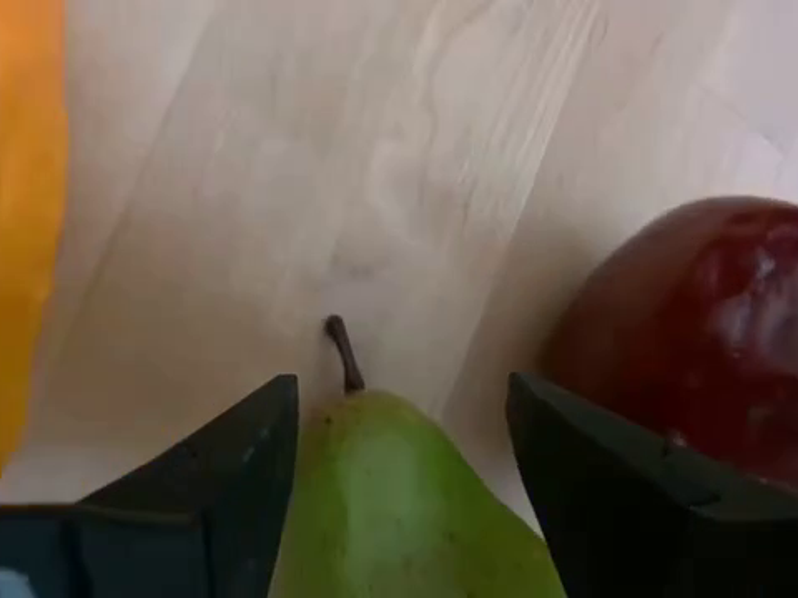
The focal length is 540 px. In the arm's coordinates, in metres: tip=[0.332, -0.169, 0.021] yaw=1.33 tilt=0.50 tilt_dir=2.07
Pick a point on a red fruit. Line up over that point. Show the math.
Red fruit: at (715, 339)
Spot straight below the gripper: (397, 391)
Offset right in the image ≈ 0.053 m
Offset up in the image ≈ 0.012 m
Image right, in the arm's axes = (cos(yaw), sin(yaw)) = (cos(1.33), sin(1.33)) = (0.238, 0.971)
Image up, in the arm's axes = (-sin(yaw), cos(yaw)) = (-0.971, 0.238)
Move = offset right × image right + offset up × image up = 0.053 × (0.238, 0.971) + 0.012 × (-0.971, 0.238) = (0.001, 0.054) m
New position = tip + move = (0.332, -0.169) + (0.001, 0.054) = (0.333, -0.115) m
Distance to move = √(0.001² + 0.054²) = 0.054 m
Lined up already (within 0.02 m)? 0.054 ≥ 0.02, so no
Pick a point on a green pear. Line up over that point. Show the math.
Green pear: at (401, 529)
Spot straight below the gripper: (397, 391)
Offset right in the image ≈ -0.007 m
Offset up in the image ≈ -0.021 m
Image right, in the arm's axes = (cos(yaw), sin(yaw)) = (cos(1.33), sin(1.33)) = (0.238, 0.971)
Image up, in the arm's axes = (-sin(yaw), cos(yaw)) = (-0.971, 0.238)
Move = offset right × image right + offset up × image up = -0.007 × (0.238, 0.971) + (-0.021) × (-0.971, 0.238) = (0.019, -0.012) m
New position = tip + move = (0.332, -0.169) + (0.019, -0.012) = (0.351, -0.181) m
Distance to move = √(0.019² + (-0.012)²) = 0.022 m
Lined up already (within 0.02 m)? 0.022 ≥ 0.02, so no
